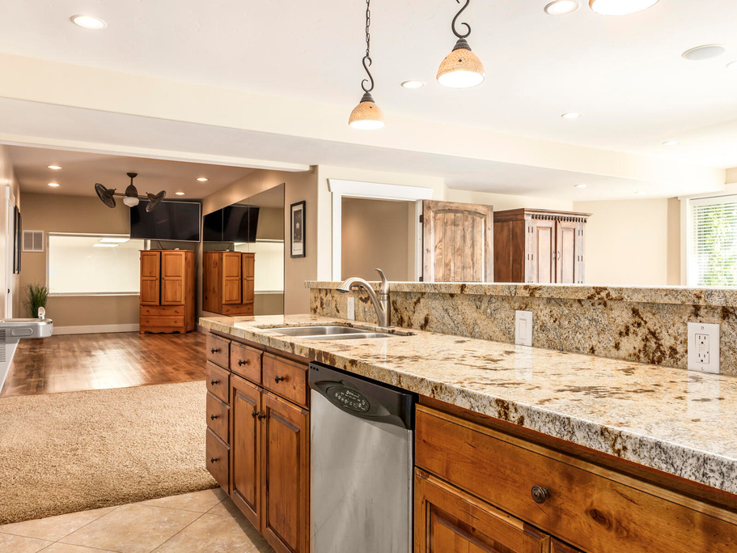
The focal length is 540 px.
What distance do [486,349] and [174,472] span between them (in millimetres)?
2150

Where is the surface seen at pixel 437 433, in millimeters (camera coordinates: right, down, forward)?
(153, 350, 1200)

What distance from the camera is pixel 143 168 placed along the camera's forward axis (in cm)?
723

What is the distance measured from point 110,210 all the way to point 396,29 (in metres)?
8.37

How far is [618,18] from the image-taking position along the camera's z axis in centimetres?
302

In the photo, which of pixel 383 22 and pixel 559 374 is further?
pixel 383 22

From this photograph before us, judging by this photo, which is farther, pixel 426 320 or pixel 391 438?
pixel 426 320

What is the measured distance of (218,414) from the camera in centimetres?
262

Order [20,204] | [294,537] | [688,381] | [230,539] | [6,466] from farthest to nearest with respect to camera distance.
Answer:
1. [20,204]
2. [6,466]
3. [230,539]
4. [294,537]
5. [688,381]

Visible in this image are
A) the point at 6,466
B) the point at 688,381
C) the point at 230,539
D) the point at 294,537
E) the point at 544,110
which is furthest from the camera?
the point at 544,110

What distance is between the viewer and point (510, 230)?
23.3 ft

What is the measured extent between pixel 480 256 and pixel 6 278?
224 inches

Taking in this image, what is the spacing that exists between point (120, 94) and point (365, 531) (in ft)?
11.5

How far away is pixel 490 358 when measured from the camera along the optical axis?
152cm

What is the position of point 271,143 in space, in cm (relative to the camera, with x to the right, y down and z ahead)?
(-84, -115, 464)

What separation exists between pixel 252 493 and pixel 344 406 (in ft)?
3.12

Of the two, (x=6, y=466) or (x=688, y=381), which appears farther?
(x=6, y=466)

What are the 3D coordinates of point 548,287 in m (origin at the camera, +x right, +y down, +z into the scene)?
(0.56, 0.03, 1.68)

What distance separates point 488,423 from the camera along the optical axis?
42.1 inches

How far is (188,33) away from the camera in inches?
125

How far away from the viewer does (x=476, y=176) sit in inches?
249

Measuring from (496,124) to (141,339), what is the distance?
6783mm

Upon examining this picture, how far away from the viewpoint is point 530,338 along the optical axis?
1.76 metres
